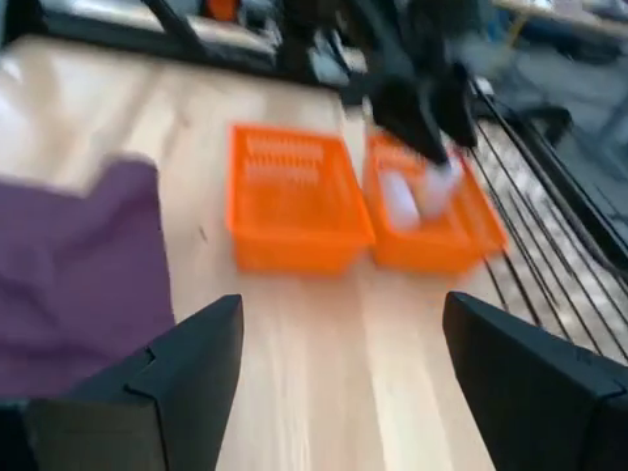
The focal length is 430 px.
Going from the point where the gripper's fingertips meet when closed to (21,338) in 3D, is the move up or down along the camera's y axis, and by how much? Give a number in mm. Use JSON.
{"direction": "down", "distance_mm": 29}

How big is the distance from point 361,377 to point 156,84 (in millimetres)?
450

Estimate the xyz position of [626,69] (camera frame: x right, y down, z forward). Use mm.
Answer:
(2569, -1363, 3526)

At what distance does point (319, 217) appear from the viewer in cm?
41.4

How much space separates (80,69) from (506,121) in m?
0.61

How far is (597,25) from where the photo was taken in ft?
6.62

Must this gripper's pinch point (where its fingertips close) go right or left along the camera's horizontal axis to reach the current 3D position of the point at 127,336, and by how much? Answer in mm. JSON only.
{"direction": "left", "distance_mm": 103}

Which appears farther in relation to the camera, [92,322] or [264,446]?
[264,446]

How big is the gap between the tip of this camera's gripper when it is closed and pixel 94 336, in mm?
150

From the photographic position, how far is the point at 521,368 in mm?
74

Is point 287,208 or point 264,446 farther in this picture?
point 287,208

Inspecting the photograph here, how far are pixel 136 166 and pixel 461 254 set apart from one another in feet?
0.86

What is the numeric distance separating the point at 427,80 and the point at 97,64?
441 mm

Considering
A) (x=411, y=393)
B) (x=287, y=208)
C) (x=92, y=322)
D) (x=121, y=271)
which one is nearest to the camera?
(x=92, y=322)

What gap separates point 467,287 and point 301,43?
0.40 m

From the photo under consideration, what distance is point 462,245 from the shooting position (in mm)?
346

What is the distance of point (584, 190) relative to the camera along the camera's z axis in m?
0.54

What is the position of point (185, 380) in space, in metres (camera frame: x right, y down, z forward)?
(-0.021, 0.023, 0.066)

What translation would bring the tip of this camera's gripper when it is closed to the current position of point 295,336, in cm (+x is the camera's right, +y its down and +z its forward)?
(-2.1, 5.6, 20.1)

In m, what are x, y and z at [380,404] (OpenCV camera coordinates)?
(0.045, 0.115, 0.286)

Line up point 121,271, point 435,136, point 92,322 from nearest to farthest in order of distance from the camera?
point 92,322, point 121,271, point 435,136

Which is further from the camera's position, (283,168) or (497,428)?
(283,168)

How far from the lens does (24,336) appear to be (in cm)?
19.3

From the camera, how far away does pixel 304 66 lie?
0.61 metres

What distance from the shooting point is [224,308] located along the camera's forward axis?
0.09 meters

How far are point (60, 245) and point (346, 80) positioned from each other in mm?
489

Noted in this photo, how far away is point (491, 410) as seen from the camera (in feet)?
0.28
